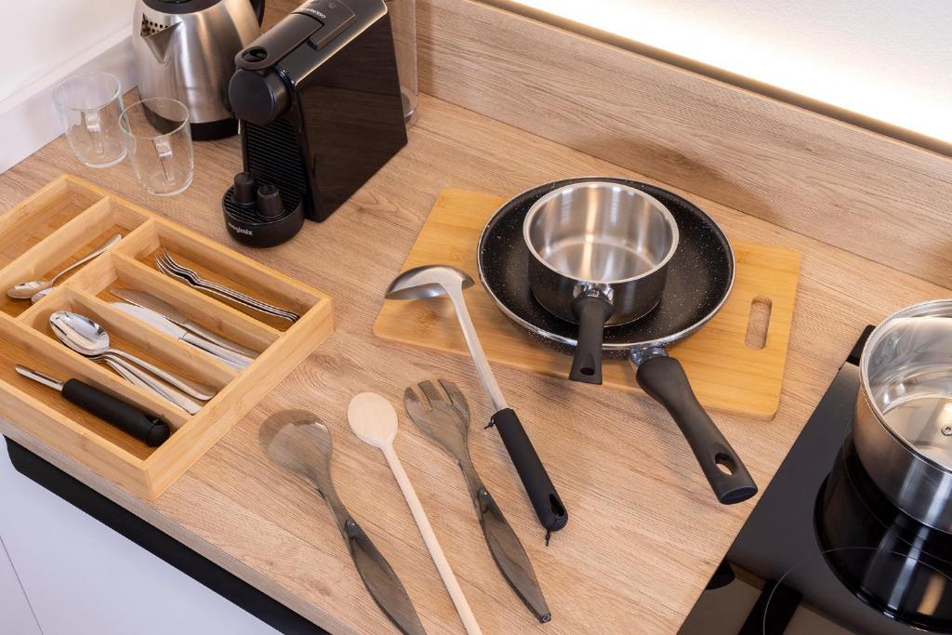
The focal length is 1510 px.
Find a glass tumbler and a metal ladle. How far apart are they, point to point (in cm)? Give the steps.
Glass tumbler: pixel (159, 144), depth ≈ 158.2 cm
Metal ladle: pixel (503, 411), depth ≈ 137.1 cm
Gap in the image plane ≈ 44.5 cm
Depth gap = 158.2 - 137.1 = 21.1 cm
Distance = sqrt(gap in the image plane^2 + depth gap^2) = sqrt(44.5^2 + 21.1^2) = 49.2 cm
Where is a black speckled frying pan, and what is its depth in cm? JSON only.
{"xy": [638, 336], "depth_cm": 143.5}
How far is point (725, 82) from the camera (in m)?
1.583
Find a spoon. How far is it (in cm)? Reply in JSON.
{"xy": [99, 346], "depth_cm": 143.6}
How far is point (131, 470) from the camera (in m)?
1.332
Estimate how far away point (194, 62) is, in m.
1.612
